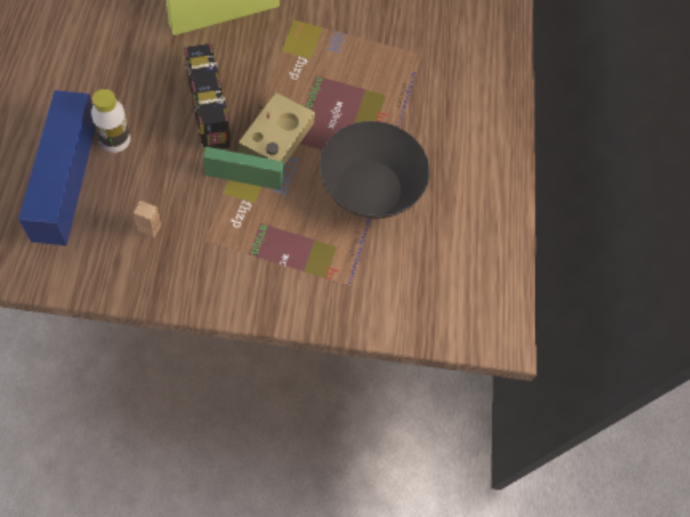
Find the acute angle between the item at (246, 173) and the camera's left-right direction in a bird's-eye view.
10°.

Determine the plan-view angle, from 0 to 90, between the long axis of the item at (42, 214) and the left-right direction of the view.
86°.

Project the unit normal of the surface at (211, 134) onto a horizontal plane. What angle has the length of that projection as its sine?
90°.

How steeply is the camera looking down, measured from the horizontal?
65°.

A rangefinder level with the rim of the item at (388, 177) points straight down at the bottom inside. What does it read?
6 cm.

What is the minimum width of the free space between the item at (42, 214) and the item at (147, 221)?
9 cm.

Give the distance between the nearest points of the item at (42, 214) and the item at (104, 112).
1 cm.

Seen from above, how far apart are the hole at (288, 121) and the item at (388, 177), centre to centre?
15 cm.

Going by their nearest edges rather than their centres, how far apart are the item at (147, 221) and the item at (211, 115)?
13 cm.

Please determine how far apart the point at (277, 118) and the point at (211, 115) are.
10 cm.

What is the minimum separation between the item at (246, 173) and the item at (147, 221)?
10 cm.

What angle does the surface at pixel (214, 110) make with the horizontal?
0°.

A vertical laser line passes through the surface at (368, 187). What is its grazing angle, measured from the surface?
90°.

